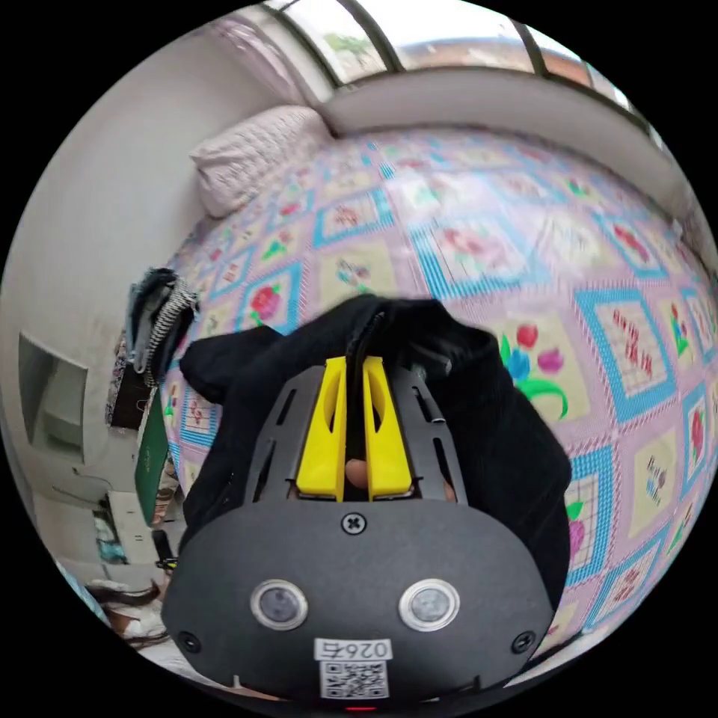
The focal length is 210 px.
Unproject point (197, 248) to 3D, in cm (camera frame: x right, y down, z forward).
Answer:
(-107.9, -76.4, 101.2)

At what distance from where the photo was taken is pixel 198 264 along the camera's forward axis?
0.848 m

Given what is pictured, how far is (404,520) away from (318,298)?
0.356 metres

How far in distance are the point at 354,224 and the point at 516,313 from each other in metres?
0.368

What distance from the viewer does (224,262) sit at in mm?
656

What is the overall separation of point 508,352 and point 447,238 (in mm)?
213

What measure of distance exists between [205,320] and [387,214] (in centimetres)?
57.7

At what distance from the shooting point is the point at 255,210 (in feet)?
2.573

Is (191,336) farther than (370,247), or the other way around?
(191,336)

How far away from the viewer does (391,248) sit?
33.1cm

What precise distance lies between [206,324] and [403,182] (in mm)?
665

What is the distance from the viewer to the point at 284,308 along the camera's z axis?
0.381m

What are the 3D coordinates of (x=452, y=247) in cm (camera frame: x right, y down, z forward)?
(14.1, -18.5, 28.4)

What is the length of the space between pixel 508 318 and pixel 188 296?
83.0cm

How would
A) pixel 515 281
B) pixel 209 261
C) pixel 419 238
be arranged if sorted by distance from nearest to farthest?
pixel 515 281 → pixel 419 238 → pixel 209 261

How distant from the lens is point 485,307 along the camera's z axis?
0.234m

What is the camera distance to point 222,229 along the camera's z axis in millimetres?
916

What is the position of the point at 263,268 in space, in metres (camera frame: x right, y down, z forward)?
(-0.256, -0.251, 0.484)

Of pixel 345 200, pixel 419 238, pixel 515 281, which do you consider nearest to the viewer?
pixel 515 281

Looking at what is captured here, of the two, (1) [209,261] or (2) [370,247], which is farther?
(1) [209,261]

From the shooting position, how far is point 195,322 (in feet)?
1.848

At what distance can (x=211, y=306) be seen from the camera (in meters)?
0.551
